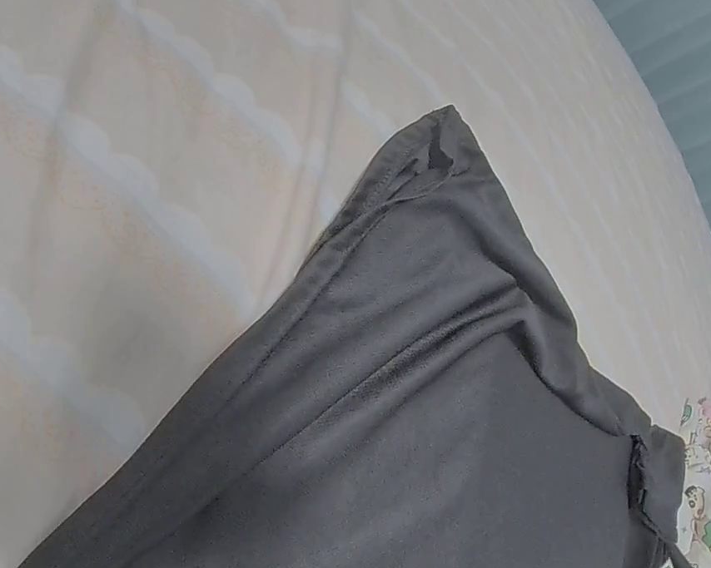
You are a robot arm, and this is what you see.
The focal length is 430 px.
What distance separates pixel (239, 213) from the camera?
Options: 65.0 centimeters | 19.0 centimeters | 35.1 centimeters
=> 19.0 centimeters
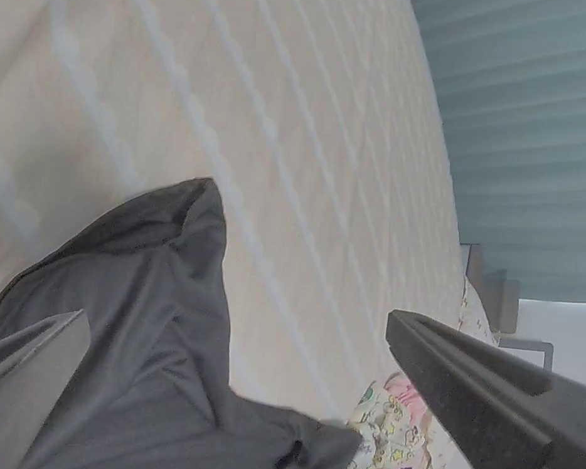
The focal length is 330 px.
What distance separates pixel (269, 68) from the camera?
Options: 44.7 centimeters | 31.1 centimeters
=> 31.1 centimeters
